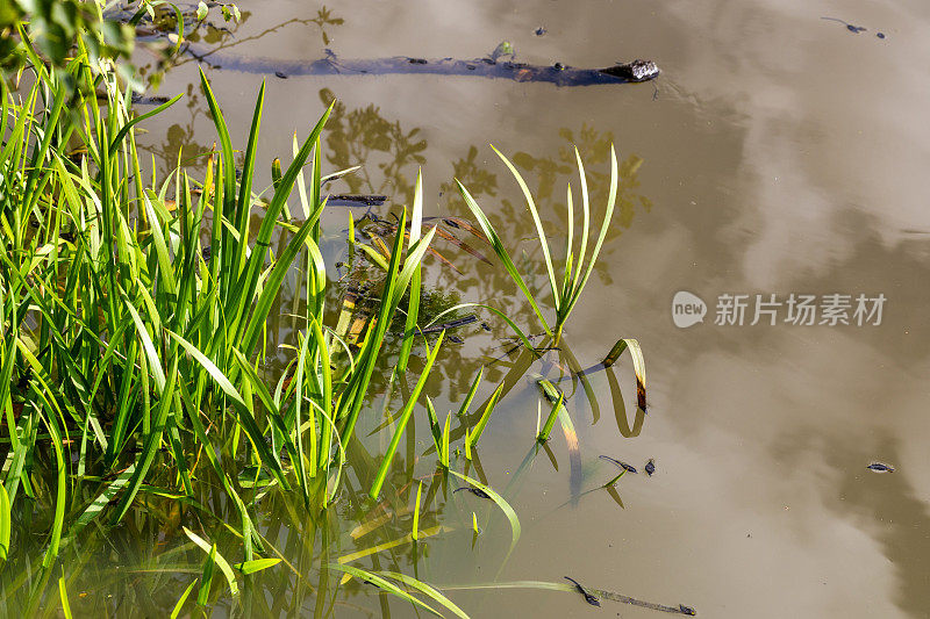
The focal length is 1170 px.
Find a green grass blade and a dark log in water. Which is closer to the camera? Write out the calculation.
Green grass blade: pixel (416, 276), depth ≈ 208.8 cm
Dark log in water: pixel (430, 66), depth ≈ 322.5 cm
Comparison: 208.8 < 322.5
Closer to the camera: green grass blade
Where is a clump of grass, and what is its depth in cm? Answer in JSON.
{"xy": [572, 260], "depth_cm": 258.9}
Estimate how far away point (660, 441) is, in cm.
234.2
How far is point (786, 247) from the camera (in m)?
2.712
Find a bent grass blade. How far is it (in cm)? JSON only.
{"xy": [500, 504], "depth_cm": 209.7}
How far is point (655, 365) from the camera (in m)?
2.481
